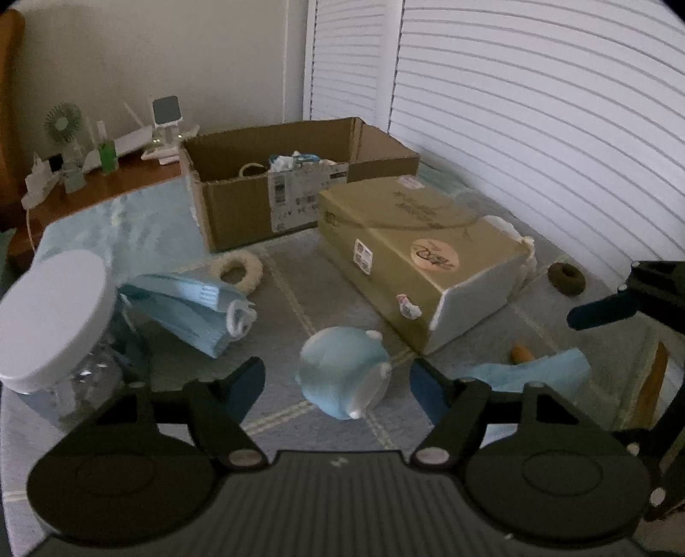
[request] Which one is more in the foreground, the surface at [553, 331] or the blue plush ball near [343, 369]?
[reply] blue plush ball near [343, 369]
[request] Is the open cardboard box near [240, 206] located more distant from the camera compared to the closed box near [428, 240]?
[reply] yes
[request] Distance of the surface at [293, 184] from the lens? Report lengths in cm. Leave out the unit.
[reply] 25.5
